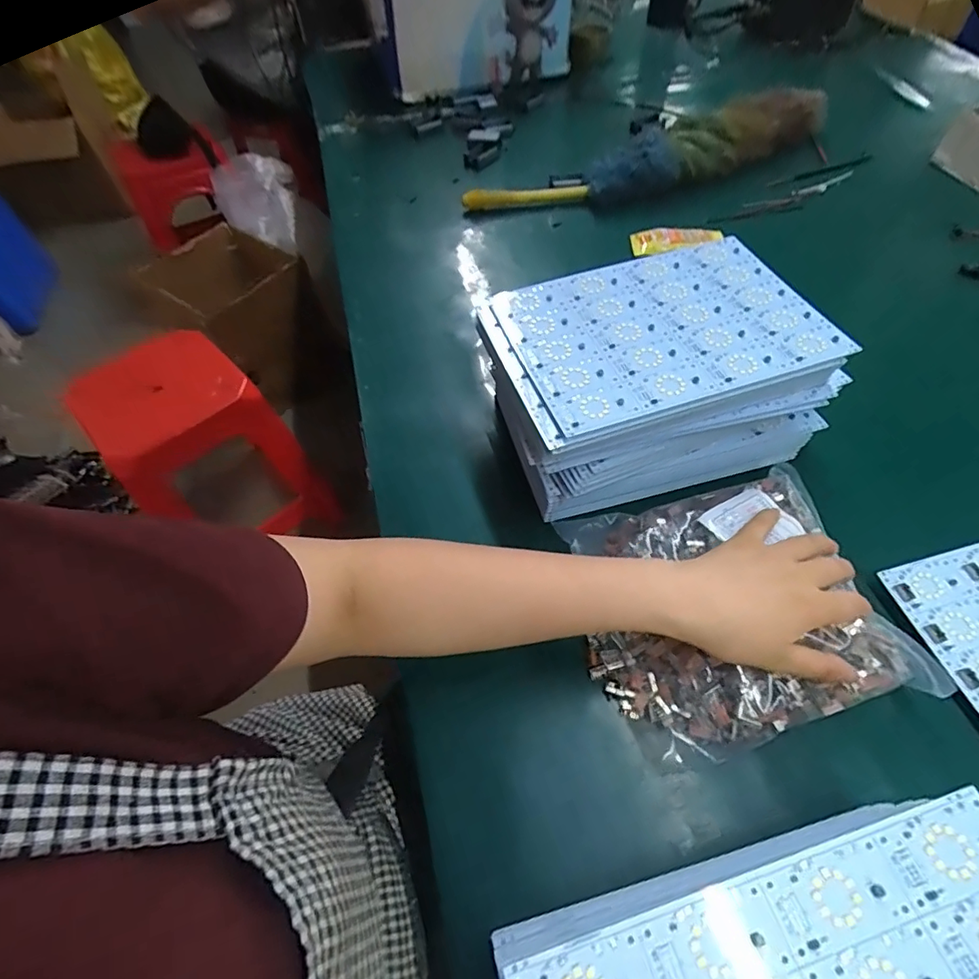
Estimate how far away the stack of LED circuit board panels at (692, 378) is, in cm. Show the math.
Endpoints: (509, 435), (859, 344)
Real size ≈ 31.8 cm
Size in pixels = √((859 - 509)² + (435 - 344)²) = 362 px
Focal length ≈ 520 px
Depth = focal length · real size / size in pixels = 520 · 31.8 / 362 = 45.7 cm
